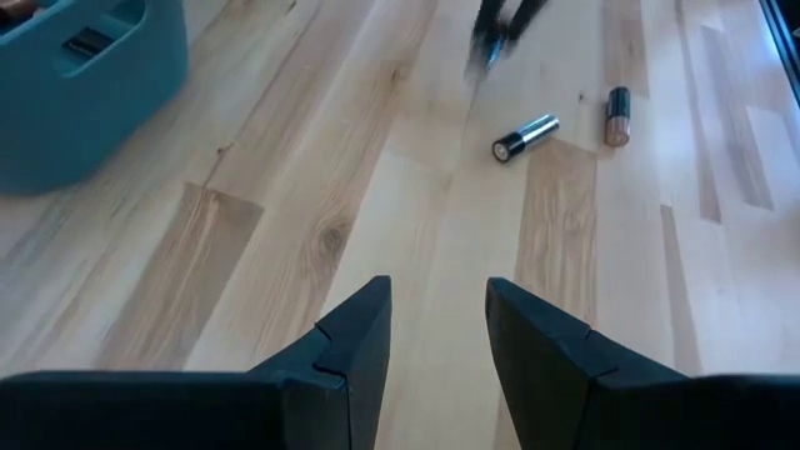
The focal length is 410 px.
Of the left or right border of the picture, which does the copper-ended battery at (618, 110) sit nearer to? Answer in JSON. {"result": "right"}
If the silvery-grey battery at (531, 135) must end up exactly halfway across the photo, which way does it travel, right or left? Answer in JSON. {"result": "left"}
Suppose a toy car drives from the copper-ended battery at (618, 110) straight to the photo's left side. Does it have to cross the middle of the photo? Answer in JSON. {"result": "yes"}
